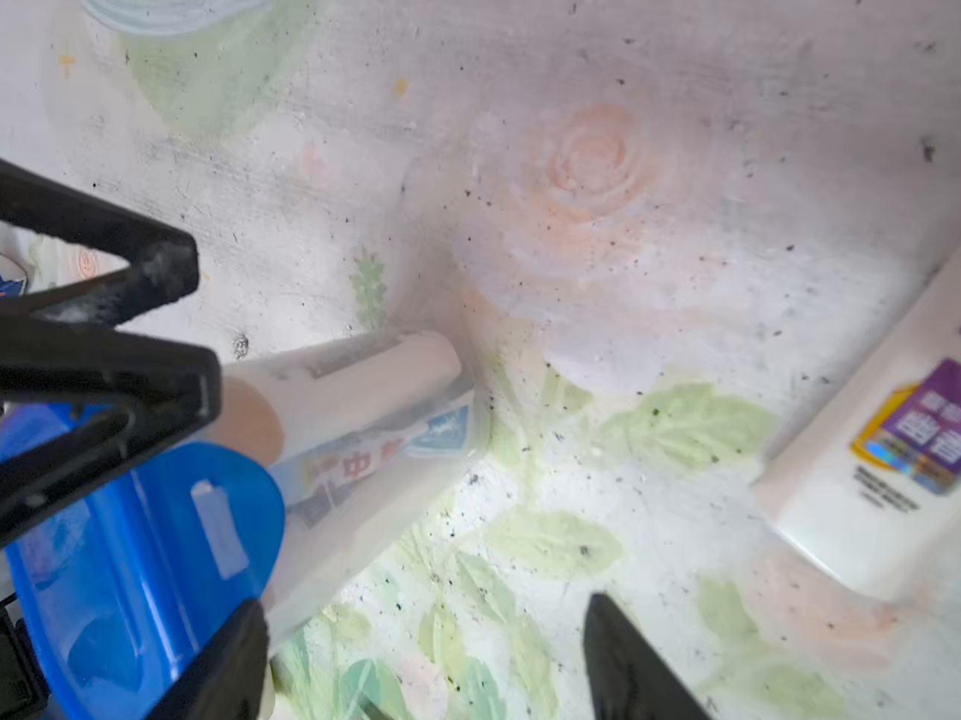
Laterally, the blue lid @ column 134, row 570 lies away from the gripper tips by 5.8 centimeters left.
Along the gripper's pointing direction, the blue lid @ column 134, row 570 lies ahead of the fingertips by 0.7 centimeters.
